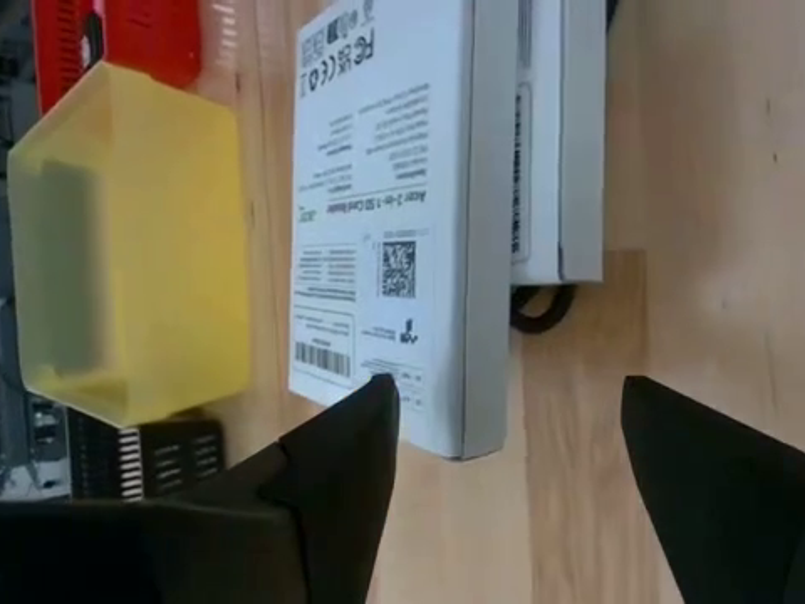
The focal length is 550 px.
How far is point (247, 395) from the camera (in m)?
0.324
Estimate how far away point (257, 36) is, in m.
0.293
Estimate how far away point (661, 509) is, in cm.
8.9
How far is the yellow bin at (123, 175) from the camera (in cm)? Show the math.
True size ≈ 17.5 cm
Edge pixels: (118, 68), (140, 421)
Size in pixels = √((140 − 118)² + (421 − 68)²) = 354 px
Distance from the camera = focal length × true size / size in pixels = 550 × 17.5 / 354 = 27.2 cm
